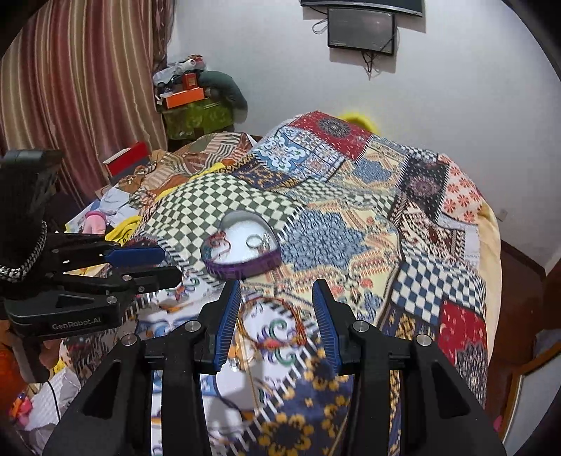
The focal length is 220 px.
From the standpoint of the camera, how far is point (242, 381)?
15.3 centimetres

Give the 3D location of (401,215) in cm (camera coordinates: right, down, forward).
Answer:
(25.4, -3.3, 37.4)

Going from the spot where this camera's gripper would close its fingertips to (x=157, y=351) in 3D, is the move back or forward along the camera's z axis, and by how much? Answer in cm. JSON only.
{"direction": "back", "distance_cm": 6.4}

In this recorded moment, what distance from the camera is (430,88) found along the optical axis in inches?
30.49

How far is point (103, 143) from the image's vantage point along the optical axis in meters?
1.213

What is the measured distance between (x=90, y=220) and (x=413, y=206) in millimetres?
985

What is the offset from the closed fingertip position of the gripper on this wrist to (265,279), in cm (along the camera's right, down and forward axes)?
(-1.1, 2.0, 12.5)

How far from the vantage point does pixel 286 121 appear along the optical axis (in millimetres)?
672

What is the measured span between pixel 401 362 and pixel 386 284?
19.2 centimetres

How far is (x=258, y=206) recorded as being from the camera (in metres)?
0.354

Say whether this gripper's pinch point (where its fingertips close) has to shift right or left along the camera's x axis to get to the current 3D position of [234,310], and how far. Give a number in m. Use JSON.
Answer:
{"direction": "left", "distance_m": 0.020}

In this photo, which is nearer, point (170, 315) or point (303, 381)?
point (303, 381)

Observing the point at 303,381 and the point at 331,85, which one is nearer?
the point at 303,381

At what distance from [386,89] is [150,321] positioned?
4.752ft

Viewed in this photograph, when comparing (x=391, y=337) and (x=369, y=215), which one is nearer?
(x=391, y=337)

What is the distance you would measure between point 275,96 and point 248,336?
161.9 cm

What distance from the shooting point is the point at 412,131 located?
1022 millimetres

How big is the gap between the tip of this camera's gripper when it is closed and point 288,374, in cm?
9.4

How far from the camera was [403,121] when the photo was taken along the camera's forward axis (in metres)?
1.017

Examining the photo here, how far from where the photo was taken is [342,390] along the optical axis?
14.3cm

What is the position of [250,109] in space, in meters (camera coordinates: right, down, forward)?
(-0.188, -1.000, 1.560)

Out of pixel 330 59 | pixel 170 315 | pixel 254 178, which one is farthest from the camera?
pixel 330 59

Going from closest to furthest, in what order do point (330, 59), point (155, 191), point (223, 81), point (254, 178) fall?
point (254, 178) < point (155, 191) < point (330, 59) < point (223, 81)

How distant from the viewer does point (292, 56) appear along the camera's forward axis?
1.097m

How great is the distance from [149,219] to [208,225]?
13.8cm

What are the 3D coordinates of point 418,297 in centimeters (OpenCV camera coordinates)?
(18.9, 8.5, 22.6)

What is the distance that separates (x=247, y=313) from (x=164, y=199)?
0.309 metres
